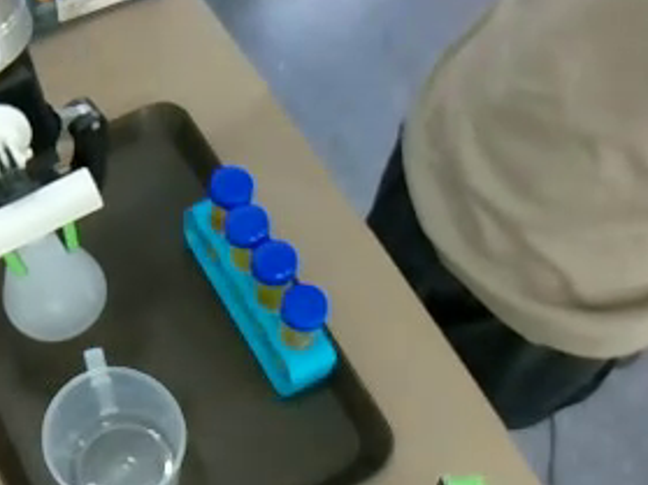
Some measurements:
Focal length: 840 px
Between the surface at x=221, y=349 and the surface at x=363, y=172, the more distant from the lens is the surface at x=363, y=172.
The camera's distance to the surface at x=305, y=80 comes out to two hundred centimetres.
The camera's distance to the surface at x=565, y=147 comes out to sixty-three centimetres.
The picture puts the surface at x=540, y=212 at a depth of sixty-nine centimetres.
